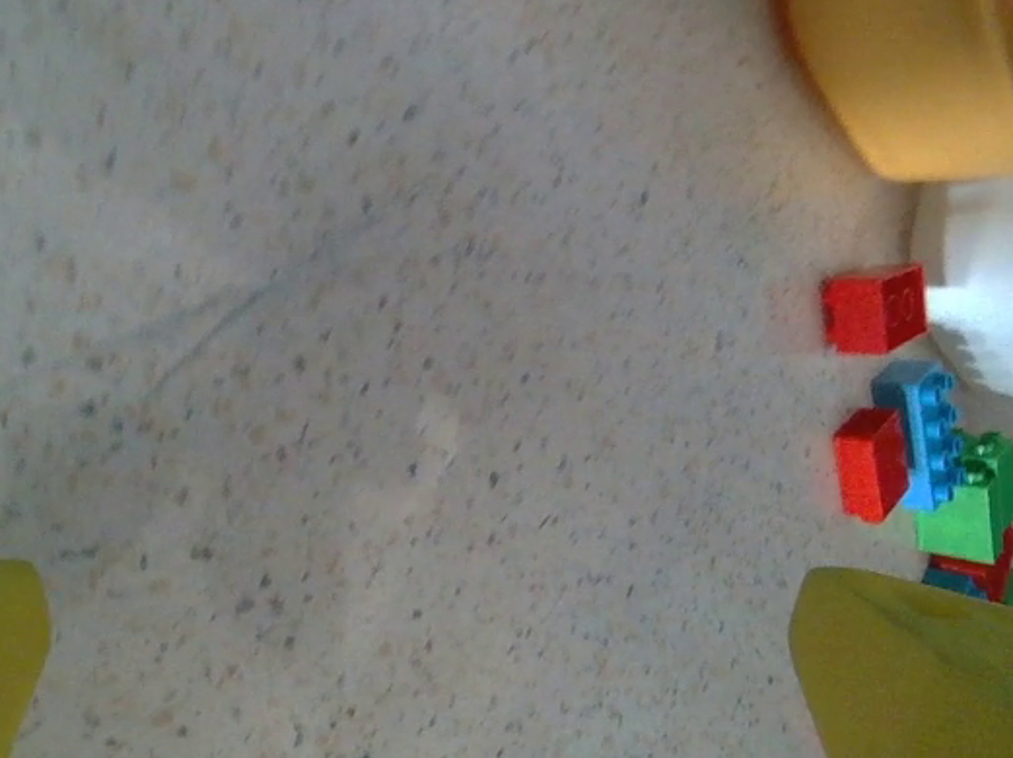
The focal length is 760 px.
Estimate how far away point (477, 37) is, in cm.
19.9
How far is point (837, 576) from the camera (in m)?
0.085
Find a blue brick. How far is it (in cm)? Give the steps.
Pixel: (908, 385)
Edge pixels: (909, 361), (928, 509)
Size in the image = √((928 - 909)² + (509 - 361)²) = 149 px
Physical size ≈ 6.8 cm
Depth = focal length × physical size / size in the image = 760 × 6.8 / 149 = 34.7 cm
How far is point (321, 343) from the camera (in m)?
0.170
